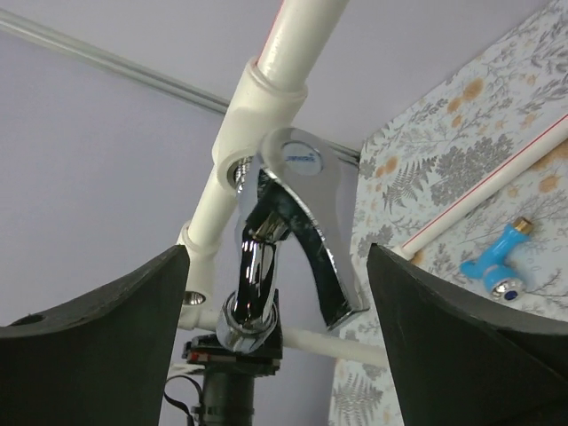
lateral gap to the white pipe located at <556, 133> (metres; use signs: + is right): 0.34
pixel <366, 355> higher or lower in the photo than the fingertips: lower
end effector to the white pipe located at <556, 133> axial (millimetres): 258
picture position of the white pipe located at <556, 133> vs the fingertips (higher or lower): higher
